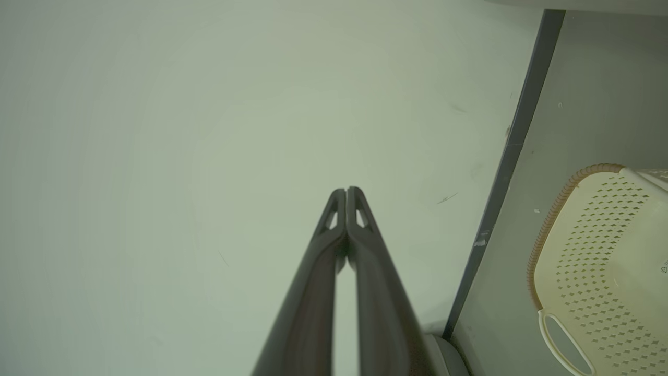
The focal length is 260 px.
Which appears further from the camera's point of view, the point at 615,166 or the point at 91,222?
the point at 91,222

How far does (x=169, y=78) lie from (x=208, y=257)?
483 millimetres

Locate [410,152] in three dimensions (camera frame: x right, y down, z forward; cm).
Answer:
(17.2, -7.6, 59.7)

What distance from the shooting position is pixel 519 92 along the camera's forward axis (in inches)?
21.08

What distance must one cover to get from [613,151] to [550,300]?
26.4cm

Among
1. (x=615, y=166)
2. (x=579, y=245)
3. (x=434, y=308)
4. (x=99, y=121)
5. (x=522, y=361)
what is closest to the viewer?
(x=615, y=166)

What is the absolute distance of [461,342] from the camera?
1063mm

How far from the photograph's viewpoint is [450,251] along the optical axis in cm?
84.0

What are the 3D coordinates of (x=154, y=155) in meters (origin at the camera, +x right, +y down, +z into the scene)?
(-0.371, -0.061, 0.525)

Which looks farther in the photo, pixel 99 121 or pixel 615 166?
pixel 99 121

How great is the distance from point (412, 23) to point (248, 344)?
4.002 feet

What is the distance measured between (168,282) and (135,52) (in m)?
0.639

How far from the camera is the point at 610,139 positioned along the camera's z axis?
0.411 m

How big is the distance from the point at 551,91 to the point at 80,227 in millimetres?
1091

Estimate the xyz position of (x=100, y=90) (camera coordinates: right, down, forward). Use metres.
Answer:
(-0.410, -0.167, 0.437)

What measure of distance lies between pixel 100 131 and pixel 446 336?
4.638ft

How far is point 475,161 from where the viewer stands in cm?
63.0

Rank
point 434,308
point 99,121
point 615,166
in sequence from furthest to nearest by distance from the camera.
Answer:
point 434,308, point 99,121, point 615,166

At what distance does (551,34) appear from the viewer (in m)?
0.470

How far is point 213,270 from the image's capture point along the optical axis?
0.756 m

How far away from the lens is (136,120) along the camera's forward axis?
478 mm

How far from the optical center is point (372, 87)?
0.497 meters

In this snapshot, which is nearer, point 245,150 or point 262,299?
point 245,150
